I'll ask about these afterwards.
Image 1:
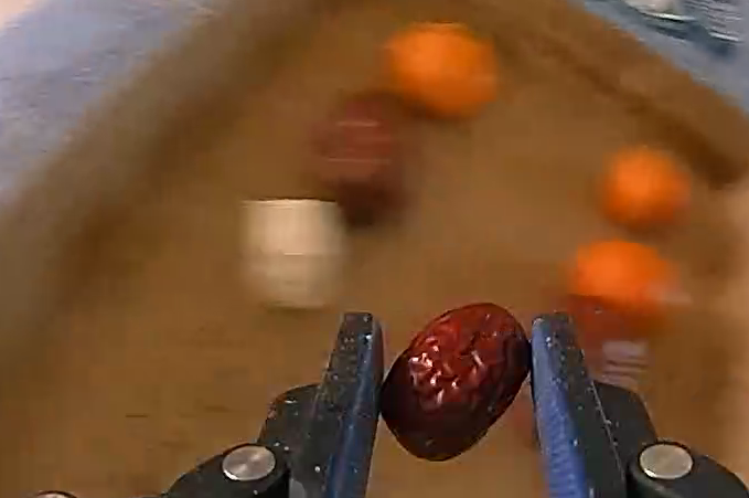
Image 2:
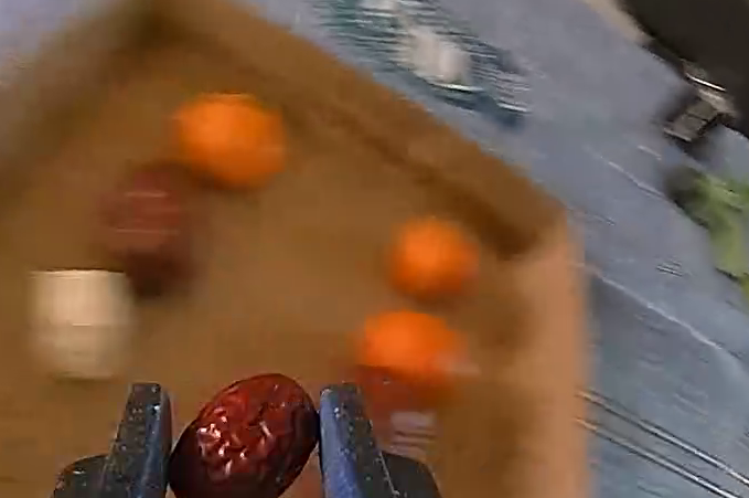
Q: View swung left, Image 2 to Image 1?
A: Yes.
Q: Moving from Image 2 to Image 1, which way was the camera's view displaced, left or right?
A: Left.
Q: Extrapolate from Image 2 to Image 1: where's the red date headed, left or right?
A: Right.
